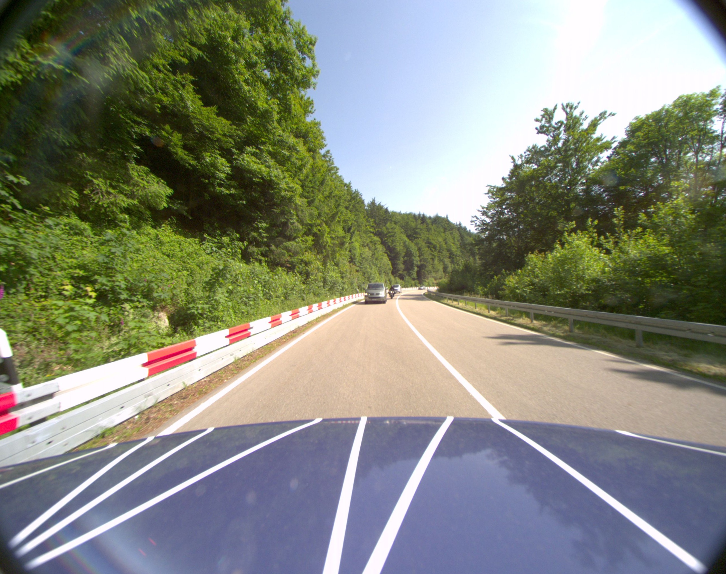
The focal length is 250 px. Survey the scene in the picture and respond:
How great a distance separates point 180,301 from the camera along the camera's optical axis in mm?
7350

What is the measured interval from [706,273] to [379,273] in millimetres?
62844

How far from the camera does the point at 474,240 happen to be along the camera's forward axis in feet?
138

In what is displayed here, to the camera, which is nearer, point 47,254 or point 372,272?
point 47,254

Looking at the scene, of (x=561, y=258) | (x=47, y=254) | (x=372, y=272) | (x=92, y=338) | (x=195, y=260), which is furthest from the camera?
(x=372, y=272)

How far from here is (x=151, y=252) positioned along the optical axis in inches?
337

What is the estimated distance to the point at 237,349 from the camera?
22.1ft

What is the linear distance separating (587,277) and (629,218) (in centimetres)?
1742

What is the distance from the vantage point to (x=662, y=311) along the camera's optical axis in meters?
8.35

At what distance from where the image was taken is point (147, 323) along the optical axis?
612 cm

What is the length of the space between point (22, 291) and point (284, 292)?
8.86m

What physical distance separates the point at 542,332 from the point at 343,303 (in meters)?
14.1

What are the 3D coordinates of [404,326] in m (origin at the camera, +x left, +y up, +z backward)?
(-1.65, -1.50, -10.51)

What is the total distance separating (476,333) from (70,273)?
11.0m

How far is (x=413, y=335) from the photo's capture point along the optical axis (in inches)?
336

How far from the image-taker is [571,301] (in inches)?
459

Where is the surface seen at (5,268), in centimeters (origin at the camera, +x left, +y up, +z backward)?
(679, 40, -482)

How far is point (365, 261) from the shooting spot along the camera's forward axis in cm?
6525

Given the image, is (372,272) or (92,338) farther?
(372,272)

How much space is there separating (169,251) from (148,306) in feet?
11.2

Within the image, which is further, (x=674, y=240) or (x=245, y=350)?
(x=674, y=240)

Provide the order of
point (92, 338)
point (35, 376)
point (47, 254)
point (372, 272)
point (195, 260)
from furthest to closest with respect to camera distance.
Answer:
point (372, 272)
point (195, 260)
point (47, 254)
point (92, 338)
point (35, 376)

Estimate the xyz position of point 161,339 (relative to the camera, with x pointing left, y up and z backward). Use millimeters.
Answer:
(5009, -1235, -6299)
